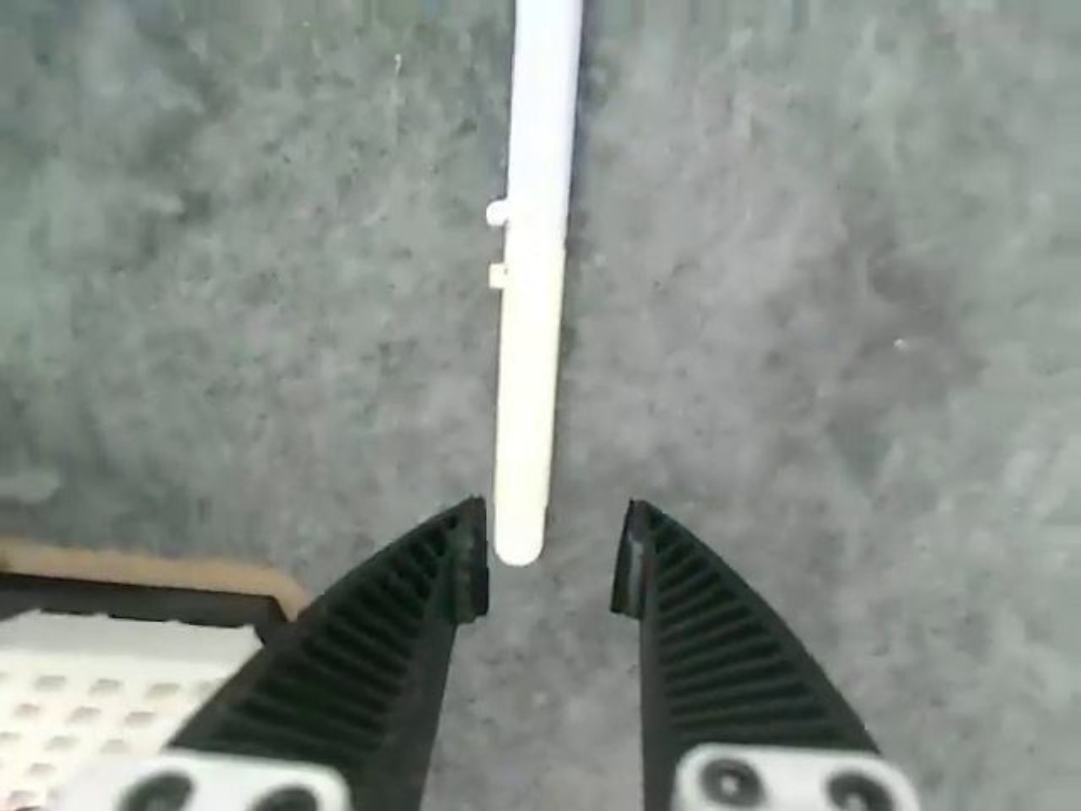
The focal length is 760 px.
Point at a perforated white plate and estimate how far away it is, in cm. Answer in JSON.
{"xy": [85, 676], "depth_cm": 16.0}
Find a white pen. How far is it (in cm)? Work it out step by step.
Location: (539, 272)
Endpoints: (489, 279), (563, 284)
Size in the image = √((563 - 489)² + (284 - 279)²) = 74 px
Actual size ≈ 1.6 cm
Depth = focal length × actual size / size in the image = 760 × 1.6 / 74 = 16.4 cm
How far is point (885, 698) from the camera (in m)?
0.204
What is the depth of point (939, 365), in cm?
17.7
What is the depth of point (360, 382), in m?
0.167
